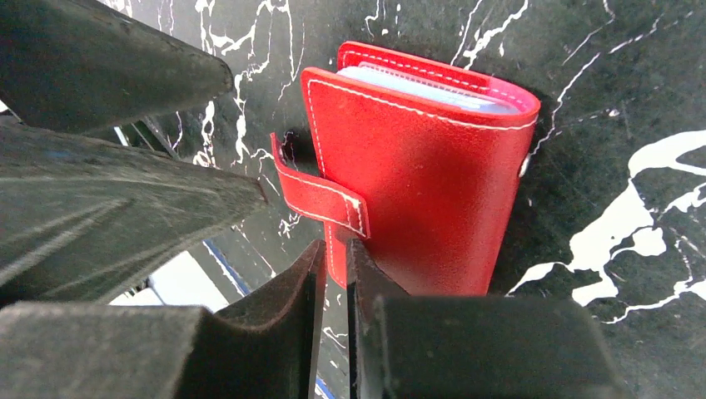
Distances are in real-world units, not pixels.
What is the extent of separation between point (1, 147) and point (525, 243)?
0.136m

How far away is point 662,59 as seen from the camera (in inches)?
3.13

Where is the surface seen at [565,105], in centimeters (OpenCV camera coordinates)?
(5.7, -2.6, 9.6)

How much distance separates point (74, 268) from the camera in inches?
3.58

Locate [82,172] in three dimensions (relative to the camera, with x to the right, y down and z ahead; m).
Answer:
(-0.057, -0.006, 0.075)

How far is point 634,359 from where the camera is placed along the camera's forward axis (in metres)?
0.110

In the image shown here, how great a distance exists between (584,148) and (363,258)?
71 millimetres

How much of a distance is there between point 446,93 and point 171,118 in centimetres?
24.0

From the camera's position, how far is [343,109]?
0.361ft

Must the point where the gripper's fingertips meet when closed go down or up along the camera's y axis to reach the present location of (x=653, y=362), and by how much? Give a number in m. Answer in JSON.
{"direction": "down", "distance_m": 0.030}

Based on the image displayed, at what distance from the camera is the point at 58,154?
0.072 m

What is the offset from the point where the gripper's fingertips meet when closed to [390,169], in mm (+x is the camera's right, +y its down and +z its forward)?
(19, -28, -38)

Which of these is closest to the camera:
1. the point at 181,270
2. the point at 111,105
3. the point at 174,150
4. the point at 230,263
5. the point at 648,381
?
the point at 648,381

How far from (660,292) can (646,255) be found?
11 mm

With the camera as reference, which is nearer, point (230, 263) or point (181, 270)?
point (230, 263)

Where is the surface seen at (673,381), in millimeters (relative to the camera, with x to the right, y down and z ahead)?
(94, 52, 105)

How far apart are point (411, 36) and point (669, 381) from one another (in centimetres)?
13.1

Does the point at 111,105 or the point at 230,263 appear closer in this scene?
the point at 111,105

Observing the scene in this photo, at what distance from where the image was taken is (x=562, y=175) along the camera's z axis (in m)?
0.103

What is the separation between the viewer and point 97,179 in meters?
0.078

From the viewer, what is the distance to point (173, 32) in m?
0.221

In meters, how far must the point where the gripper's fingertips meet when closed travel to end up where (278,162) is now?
0.044

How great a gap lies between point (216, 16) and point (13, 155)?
5.75 inches

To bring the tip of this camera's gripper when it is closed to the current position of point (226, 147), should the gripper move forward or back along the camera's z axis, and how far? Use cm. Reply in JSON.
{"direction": "forward", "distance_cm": 8.5}

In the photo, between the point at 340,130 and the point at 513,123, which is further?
the point at 340,130

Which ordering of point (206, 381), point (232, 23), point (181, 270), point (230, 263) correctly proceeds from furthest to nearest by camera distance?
point (181, 270) → point (230, 263) → point (232, 23) → point (206, 381)

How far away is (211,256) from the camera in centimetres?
33.7
